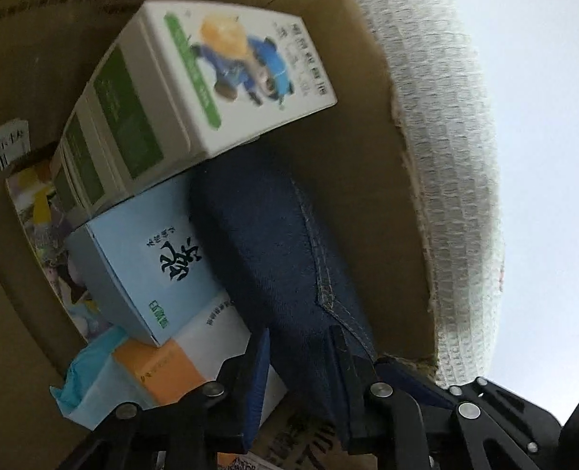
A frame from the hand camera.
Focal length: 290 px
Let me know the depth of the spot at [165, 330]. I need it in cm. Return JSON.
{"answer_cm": 11.3}
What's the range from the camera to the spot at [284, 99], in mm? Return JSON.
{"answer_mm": 96}
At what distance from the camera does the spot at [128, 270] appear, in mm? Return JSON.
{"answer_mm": 103}
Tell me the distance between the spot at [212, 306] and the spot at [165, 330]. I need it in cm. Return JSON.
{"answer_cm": 2.7}
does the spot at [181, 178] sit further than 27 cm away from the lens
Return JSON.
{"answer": false}
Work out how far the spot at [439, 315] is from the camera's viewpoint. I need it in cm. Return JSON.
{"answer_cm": 16.4}
